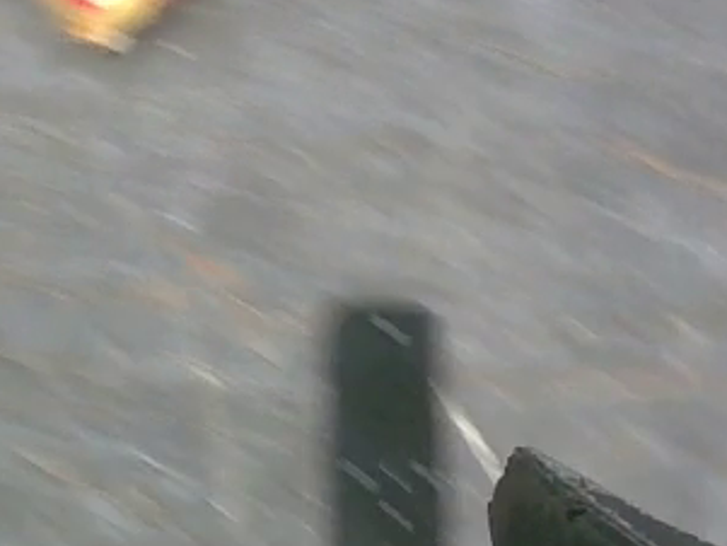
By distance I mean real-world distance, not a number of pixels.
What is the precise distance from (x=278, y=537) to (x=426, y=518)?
0.157 feet

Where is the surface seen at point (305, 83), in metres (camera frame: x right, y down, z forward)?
(-0.023, -0.070, 0.398)

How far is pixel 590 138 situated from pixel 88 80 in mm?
195

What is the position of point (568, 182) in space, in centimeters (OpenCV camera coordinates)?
(7.6, -3.4, 41.8)

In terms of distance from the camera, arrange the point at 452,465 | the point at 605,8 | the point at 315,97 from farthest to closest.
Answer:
the point at 605,8 → the point at 315,97 → the point at 452,465

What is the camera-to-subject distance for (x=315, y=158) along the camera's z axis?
388 mm

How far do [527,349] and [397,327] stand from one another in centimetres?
5.3

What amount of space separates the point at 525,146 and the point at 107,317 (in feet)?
0.577

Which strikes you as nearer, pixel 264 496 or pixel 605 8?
pixel 264 496

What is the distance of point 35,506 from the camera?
312 mm

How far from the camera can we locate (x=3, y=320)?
1.081 ft

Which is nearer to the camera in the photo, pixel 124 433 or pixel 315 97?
pixel 124 433

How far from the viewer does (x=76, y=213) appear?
0.351 meters

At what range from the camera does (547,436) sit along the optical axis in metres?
0.376

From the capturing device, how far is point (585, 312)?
0.399 meters

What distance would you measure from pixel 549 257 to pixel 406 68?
0.295 feet

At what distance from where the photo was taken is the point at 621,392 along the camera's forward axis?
39.1 cm

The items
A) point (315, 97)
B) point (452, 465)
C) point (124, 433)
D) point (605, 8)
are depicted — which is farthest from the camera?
point (605, 8)

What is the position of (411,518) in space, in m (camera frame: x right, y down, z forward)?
(0.015, 0.079, 0.336)

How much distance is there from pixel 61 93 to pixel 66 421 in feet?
0.393

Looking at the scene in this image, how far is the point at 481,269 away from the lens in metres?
0.392

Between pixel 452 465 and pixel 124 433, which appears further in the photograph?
pixel 452 465

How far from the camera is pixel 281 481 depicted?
0.339 metres
